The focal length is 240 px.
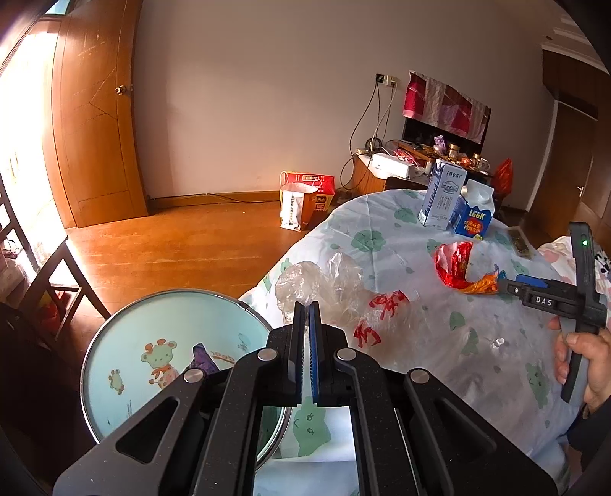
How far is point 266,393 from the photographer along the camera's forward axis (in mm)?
66

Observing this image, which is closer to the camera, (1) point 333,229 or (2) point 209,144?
(1) point 333,229

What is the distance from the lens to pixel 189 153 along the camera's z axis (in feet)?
4.615

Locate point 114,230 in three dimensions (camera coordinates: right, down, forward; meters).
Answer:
(-1.406, -0.150, 1.302)

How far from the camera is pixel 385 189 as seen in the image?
1.349 m

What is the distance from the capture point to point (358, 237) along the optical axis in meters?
0.339

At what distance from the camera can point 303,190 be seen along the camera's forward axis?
55.24 inches

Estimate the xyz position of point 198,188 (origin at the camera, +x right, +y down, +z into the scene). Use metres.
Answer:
(-0.803, -0.467, 1.582)

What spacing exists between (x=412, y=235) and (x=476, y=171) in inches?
61.83

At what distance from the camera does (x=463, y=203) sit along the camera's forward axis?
0.388 m

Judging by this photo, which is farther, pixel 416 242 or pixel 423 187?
pixel 423 187

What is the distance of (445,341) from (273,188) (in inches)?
65.52

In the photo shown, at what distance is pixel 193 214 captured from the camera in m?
1.522

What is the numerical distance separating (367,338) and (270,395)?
0.235 feet

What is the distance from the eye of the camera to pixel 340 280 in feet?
0.456

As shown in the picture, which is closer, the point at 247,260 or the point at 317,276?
the point at 317,276

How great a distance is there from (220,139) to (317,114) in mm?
688

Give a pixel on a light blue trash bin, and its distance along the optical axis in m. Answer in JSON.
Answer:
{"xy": [126, 343], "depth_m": 0.208}
